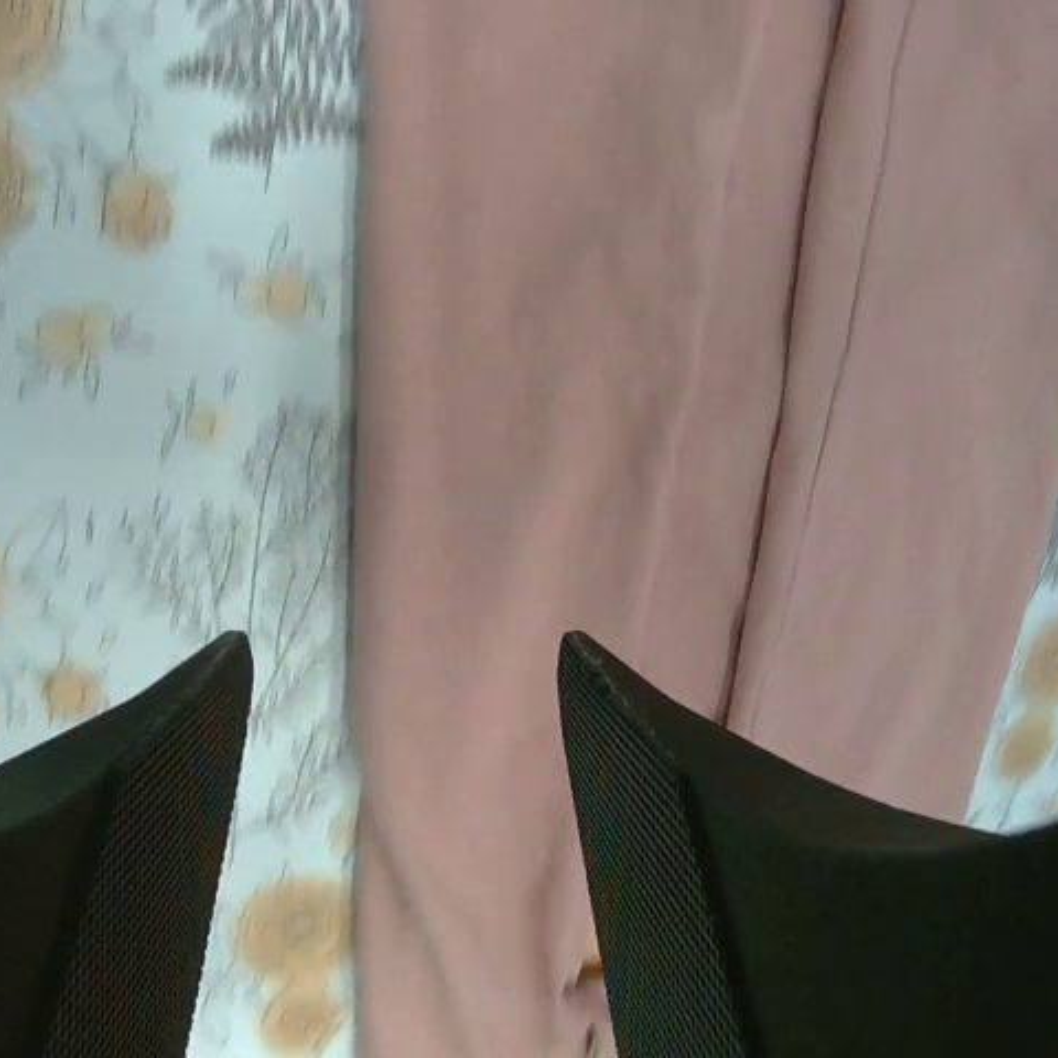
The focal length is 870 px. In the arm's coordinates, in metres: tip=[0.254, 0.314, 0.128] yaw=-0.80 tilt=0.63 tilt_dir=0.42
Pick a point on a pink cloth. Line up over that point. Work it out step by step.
Pink cloth: pixel (741, 285)
Going straight down, the gripper lands at: (316, 499)
Offset right in the picture ~ 0.131 m
Offset up in the picture ~ 0.061 m
Picture right, in the arm's axes = (cos(yaw), sin(yaw)) = (cos(-0.80), sin(-0.80)) = (0.697, -0.717)
Picture up, in the arm's axes = (-sin(yaw), cos(yaw)) = (0.717, 0.697)
Move = offset right * picture right + offset up * picture up = 0.131 * (0.697, -0.717) + 0.061 * (0.717, 0.697) = (0.135, -0.051) m
Goal = tip + move = (0.254, 0.314) + (0.135, -0.051) = (0.389, 0.263) m
Distance to move = sqrt(0.135**2 + (-0.051)**2) = 0.144 m
Lined up before moving (within 0.02 m)? 0.144 >= 0.02, so no
